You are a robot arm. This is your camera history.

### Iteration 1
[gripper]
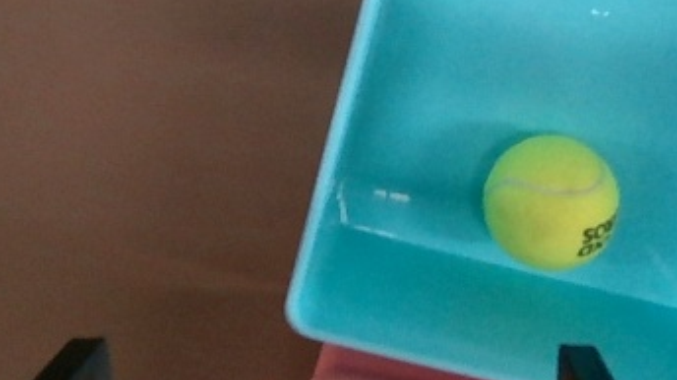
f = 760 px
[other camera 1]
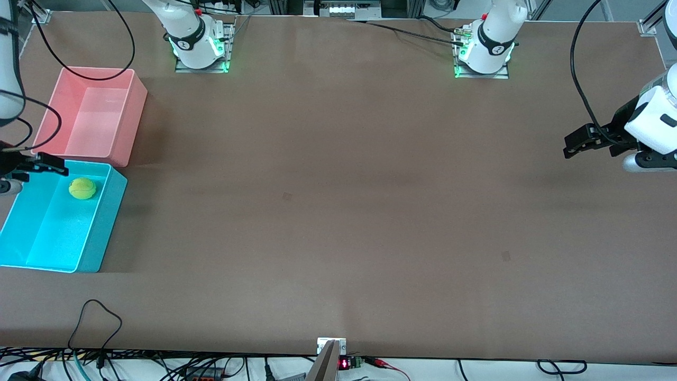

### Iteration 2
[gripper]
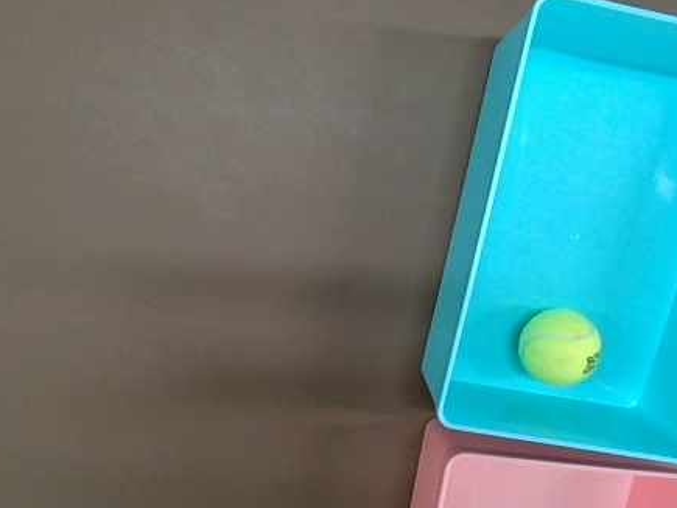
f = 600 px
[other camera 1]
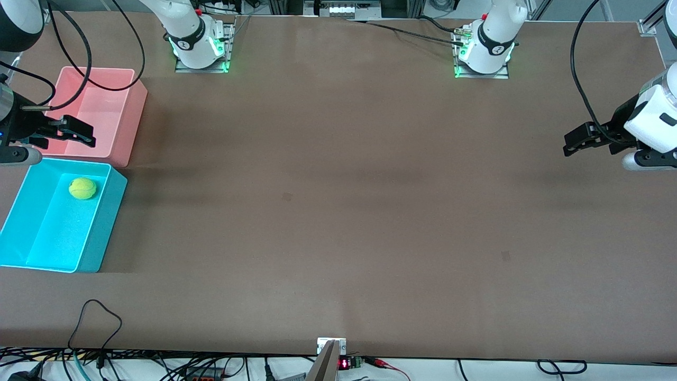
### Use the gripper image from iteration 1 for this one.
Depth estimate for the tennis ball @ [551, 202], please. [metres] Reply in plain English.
Estimated at 0.361 meters.

